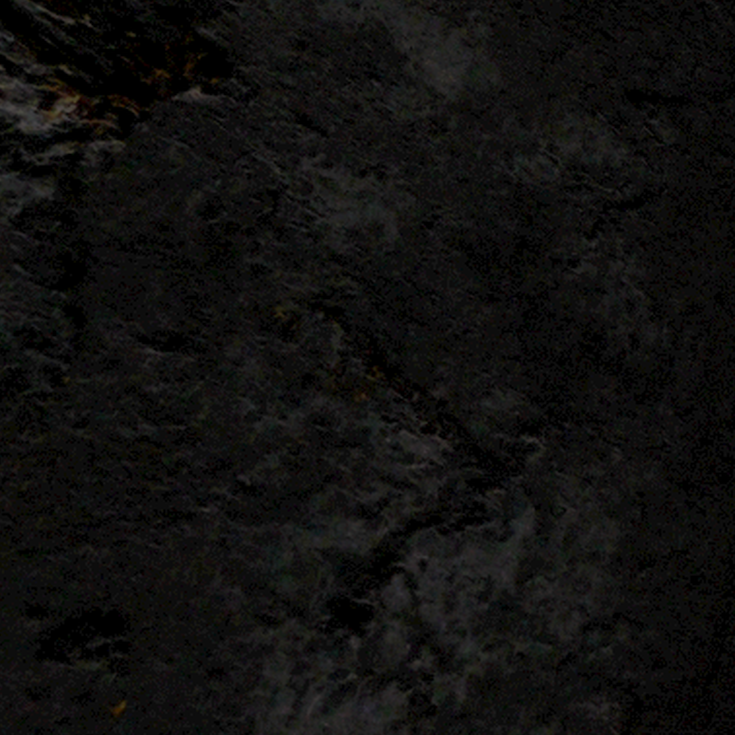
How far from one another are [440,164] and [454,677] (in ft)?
3.51

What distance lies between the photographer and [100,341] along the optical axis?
3.54 feet

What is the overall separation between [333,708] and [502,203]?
43.8 inches

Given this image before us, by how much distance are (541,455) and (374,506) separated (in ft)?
1.29

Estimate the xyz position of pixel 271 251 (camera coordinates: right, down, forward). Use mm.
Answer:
(-186, -219, 1233)

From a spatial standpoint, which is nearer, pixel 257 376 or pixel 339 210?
pixel 257 376

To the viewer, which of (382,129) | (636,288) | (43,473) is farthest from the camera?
(636,288)

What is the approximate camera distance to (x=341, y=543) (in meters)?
1.11

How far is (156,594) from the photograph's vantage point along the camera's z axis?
0.99 meters

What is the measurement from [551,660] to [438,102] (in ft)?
4.03

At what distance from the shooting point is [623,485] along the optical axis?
4.44ft

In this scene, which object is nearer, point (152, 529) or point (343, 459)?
point (152, 529)

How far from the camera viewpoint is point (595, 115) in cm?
163

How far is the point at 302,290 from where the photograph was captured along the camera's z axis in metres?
1.23

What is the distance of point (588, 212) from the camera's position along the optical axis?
1536 mm

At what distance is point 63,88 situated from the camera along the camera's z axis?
1189 mm

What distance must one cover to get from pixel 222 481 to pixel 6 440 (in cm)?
35

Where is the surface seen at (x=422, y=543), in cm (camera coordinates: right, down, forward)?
(11, 34, 116)

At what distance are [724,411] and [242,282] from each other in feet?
3.86

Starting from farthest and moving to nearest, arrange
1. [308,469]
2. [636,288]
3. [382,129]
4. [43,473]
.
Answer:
[636,288]
[382,129]
[308,469]
[43,473]

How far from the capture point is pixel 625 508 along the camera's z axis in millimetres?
1337

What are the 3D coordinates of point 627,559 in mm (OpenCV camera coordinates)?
(557, 414, 1303)
